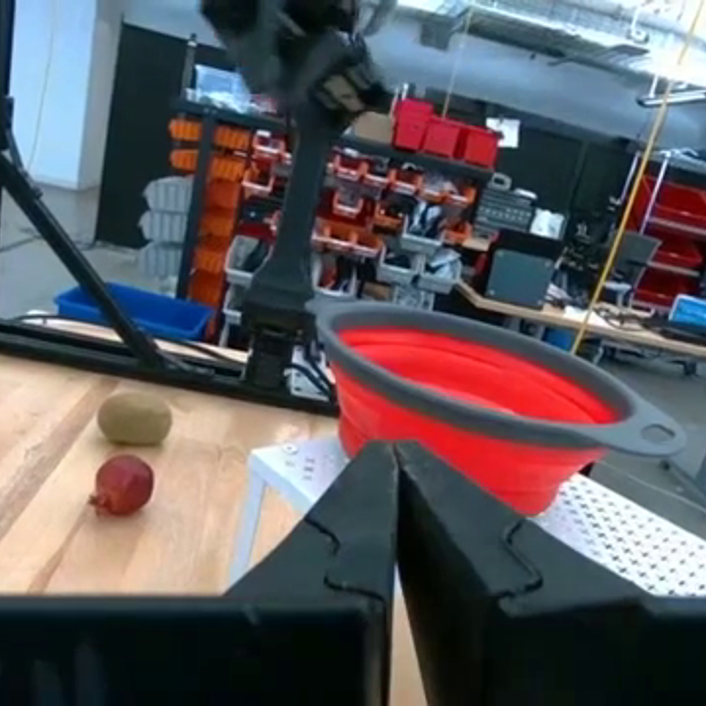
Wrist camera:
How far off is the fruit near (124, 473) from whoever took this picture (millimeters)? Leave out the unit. 512
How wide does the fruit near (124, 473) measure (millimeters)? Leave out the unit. 44
